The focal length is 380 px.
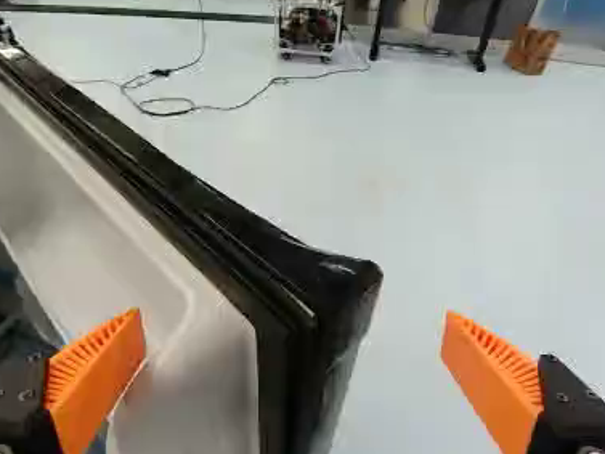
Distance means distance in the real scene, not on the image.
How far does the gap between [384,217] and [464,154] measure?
2.608 feet

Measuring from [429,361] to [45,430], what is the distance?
1.081 meters

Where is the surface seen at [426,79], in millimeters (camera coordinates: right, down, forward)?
(964, -1150, 3013)

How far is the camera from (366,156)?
1.973 meters

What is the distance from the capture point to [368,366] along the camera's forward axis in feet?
3.330

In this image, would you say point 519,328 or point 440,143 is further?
point 440,143

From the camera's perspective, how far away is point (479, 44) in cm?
333.8

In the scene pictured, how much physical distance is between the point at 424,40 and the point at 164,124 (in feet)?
8.952

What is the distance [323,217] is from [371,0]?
9.616 feet

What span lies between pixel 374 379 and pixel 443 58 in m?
3.344

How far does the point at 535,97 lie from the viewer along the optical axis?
9.296ft

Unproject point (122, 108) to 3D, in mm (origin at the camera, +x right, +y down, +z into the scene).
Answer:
(-1065, -703, 2263)

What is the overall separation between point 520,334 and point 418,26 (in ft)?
10.809

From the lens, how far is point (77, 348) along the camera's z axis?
14.5cm

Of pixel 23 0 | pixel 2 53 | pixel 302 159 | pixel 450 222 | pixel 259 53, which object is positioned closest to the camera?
pixel 2 53

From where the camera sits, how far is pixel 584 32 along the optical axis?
341.4 centimetres

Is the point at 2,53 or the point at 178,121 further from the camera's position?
the point at 178,121

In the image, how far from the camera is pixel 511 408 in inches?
4.98

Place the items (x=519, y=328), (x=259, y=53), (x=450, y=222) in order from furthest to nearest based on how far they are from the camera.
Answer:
(x=259, y=53) → (x=450, y=222) → (x=519, y=328)

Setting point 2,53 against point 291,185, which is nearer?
point 2,53

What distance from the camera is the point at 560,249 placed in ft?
4.918

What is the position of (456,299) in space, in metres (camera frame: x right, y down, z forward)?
(0.503, 0.237, 1.253)

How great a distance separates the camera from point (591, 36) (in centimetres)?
342.1
